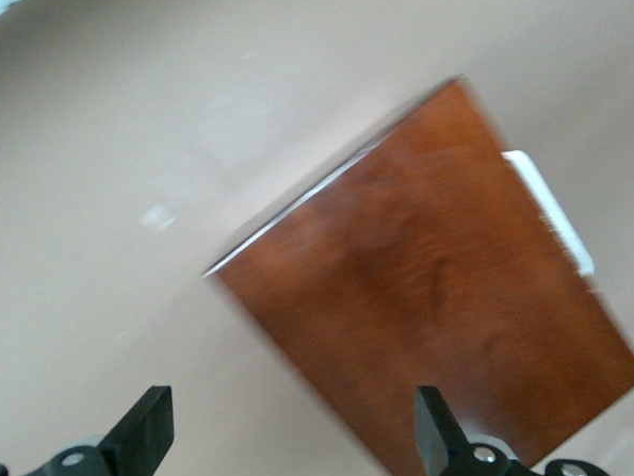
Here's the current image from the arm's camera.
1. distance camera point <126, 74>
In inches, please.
19.4 in from the camera.
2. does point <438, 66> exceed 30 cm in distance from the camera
Yep
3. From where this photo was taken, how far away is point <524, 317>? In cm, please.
It's about 36.4 cm away.
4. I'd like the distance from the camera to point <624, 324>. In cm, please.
It's 61.5 cm away.
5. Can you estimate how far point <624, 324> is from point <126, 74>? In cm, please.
The distance is about 77.8 cm.
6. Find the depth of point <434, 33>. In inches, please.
Somewhere near 20.7 in.
